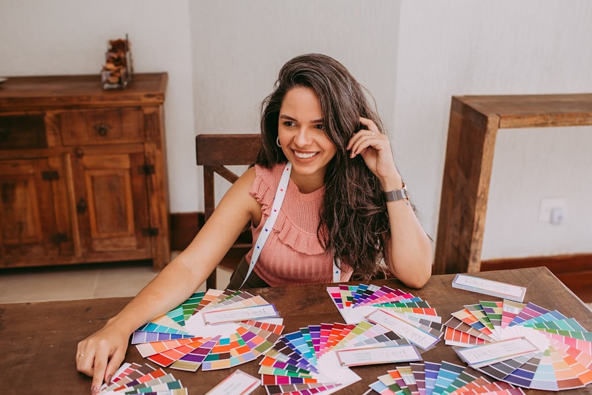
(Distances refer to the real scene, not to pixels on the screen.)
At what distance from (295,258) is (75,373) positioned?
0.69m

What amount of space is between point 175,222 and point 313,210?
1.81m

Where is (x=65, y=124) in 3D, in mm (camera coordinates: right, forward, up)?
(-1085, 2781, 342)

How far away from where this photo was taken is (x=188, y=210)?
11.0 ft

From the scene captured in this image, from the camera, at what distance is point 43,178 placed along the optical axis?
9.41 feet

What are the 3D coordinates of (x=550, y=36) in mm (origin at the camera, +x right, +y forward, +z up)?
(1243, 2887, 785)

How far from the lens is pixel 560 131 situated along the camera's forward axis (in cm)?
300

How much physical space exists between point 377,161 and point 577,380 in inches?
28.5

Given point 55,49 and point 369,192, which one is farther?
point 55,49

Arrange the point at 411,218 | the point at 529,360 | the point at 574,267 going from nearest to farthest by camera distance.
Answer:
the point at 529,360, the point at 411,218, the point at 574,267

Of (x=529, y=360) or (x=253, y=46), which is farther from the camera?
(x=253, y=46)

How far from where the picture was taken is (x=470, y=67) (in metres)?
2.93

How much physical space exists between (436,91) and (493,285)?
166cm

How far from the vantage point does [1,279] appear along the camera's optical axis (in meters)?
3.11

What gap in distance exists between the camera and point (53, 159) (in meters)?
2.84

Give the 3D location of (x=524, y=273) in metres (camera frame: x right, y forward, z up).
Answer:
(0.60, 1.57, -0.20)

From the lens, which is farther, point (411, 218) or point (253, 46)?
point (253, 46)

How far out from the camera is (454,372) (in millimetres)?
1170

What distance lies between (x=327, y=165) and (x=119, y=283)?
179 centimetres

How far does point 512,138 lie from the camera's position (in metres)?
3.00

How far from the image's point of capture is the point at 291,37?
2950 millimetres

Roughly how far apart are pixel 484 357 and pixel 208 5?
230cm

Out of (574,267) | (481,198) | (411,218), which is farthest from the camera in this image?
(574,267)
